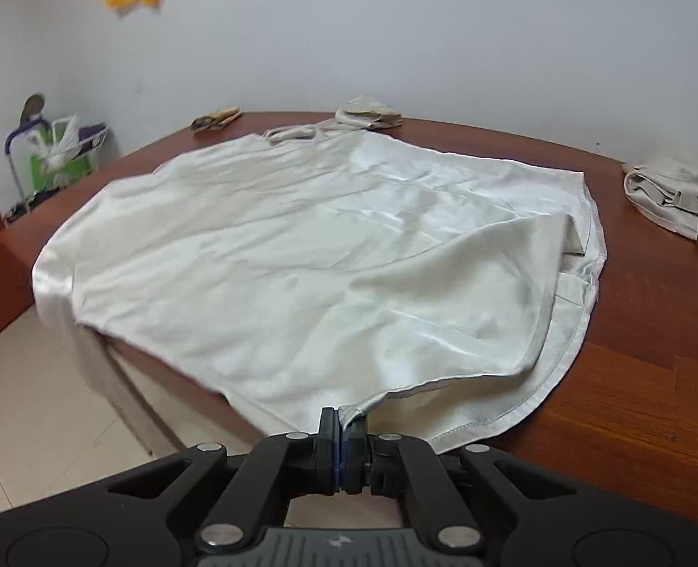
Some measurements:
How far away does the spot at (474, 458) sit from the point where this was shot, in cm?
About 8.7 centimeters.
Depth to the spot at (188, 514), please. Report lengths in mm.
About 65 millimeters.
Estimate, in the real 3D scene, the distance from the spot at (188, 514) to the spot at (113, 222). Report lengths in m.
About 0.557 meters.
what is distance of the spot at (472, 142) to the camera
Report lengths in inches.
About 26.1 inches.
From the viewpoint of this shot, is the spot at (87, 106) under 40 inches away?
Nope.
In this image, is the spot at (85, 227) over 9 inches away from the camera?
Yep.
